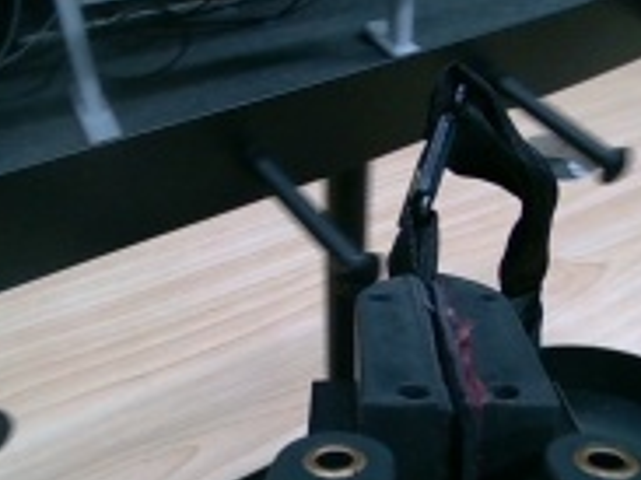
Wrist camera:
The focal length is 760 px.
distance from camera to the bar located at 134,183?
0.143 metres
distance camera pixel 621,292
0.383 metres
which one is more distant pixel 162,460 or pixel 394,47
pixel 394,47
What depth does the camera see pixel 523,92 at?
0.176 metres
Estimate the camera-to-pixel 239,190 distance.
0.158 metres
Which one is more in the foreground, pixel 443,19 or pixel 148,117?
pixel 148,117
